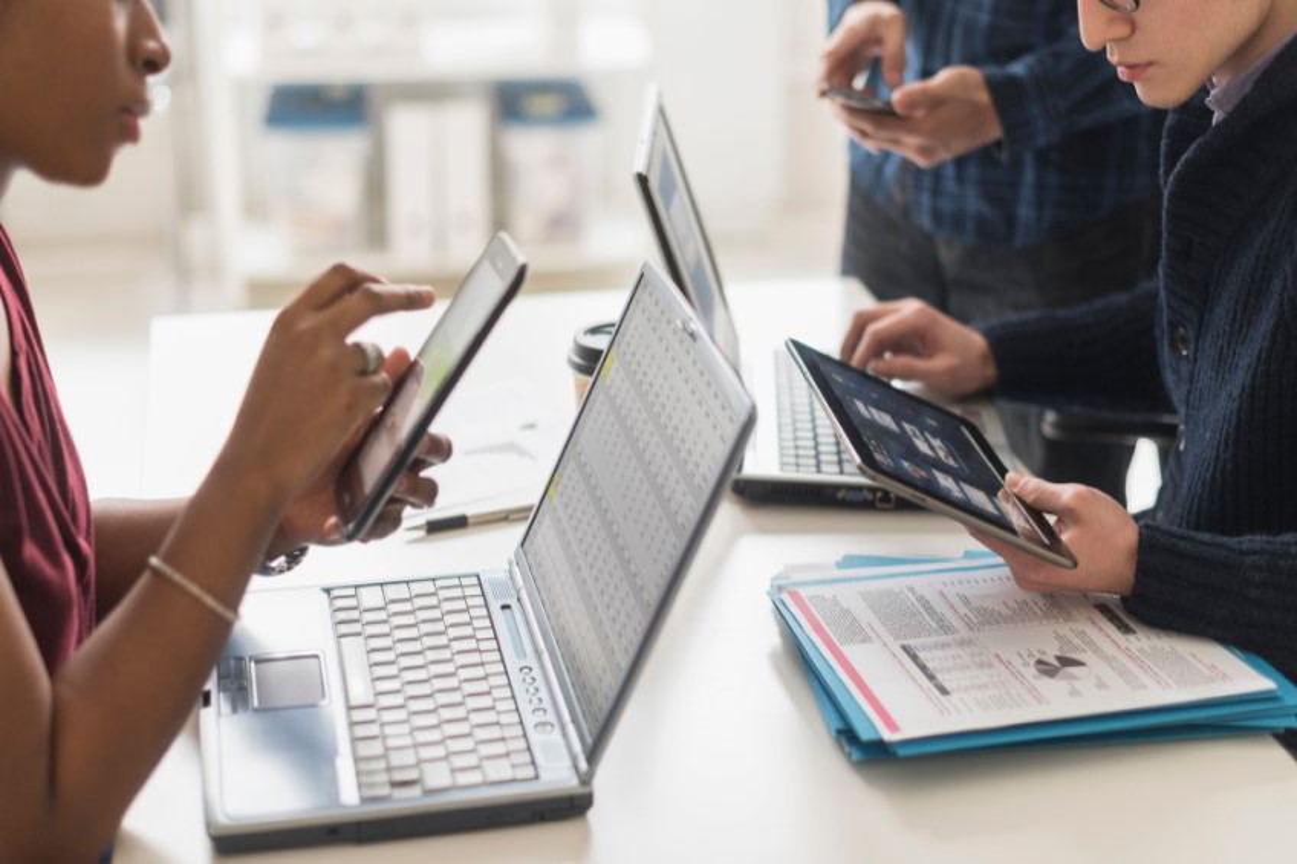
<question>Work out how far the gold bracelet at 191,587 is from the laptop keyboard at 427,688. In feet, please. Digits only.</question>
<answer>0.6</answer>
<question>How long is the printed document at 999,650 at its longest point in feet? Digits only.</question>
<answer>1.0</answer>
<question>Say the depth of the printed document at 999,650. In feet, please. Digits only.</question>
<answer>5.1</answer>
